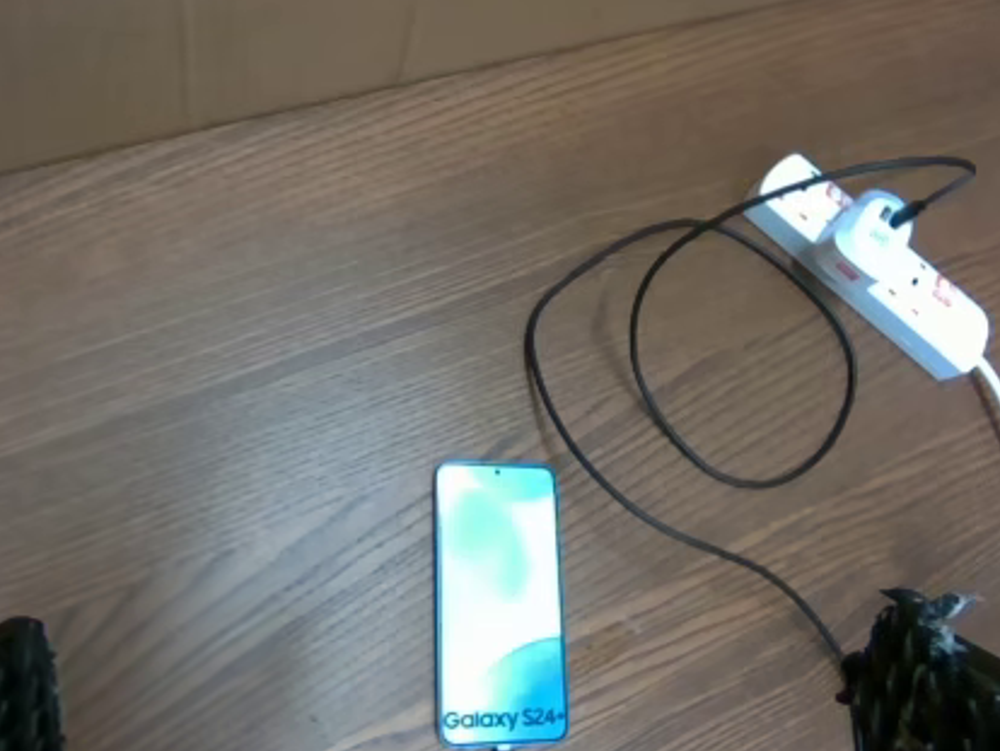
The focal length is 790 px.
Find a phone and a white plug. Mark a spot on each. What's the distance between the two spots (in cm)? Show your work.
Phone: at (501, 670), depth ≈ 44.6 cm
White plug: at (834, 233), depth ≈ 54.5 cm
Difference across the image ≈ 36.0 cm
Depth difference = 54.5 - 44.6 = 9.9 cm
Distance = √(difference across the image² + depth difference²) = √(36.0² + 9.9²) = 37.3 cm
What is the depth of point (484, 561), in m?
0.461
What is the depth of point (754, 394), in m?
0.549
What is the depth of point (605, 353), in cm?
52.9
